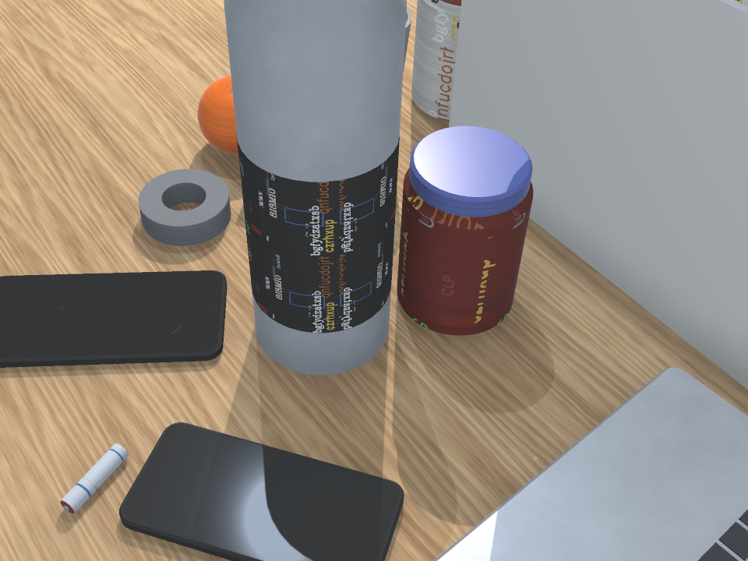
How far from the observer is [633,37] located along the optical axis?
1.753ft

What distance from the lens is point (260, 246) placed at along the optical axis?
20.34 inches

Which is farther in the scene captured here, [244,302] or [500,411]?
[244,302]

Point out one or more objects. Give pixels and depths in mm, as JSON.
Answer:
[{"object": "jar", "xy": [463, 229], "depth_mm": 529}]

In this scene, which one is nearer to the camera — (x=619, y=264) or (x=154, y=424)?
(x=154, y=424)

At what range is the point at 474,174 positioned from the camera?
53.3 centimetres

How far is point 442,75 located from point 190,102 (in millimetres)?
217

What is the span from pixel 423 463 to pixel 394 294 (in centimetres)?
13.6

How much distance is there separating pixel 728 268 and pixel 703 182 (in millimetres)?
55

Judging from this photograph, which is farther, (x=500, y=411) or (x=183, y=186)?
(x=183, y=186)

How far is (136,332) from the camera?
586mm

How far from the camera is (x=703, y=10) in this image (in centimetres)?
48.8

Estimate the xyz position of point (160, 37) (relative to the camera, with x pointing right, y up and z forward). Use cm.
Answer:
(-19.9, 22.8, 85.7)

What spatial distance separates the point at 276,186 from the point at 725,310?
0.949 ft

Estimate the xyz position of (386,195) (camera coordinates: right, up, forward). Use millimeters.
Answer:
(7, 46, 500)

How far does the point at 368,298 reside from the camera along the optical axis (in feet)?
1.778

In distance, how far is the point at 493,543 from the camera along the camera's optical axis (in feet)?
1.583

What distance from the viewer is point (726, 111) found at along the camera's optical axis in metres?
0.503
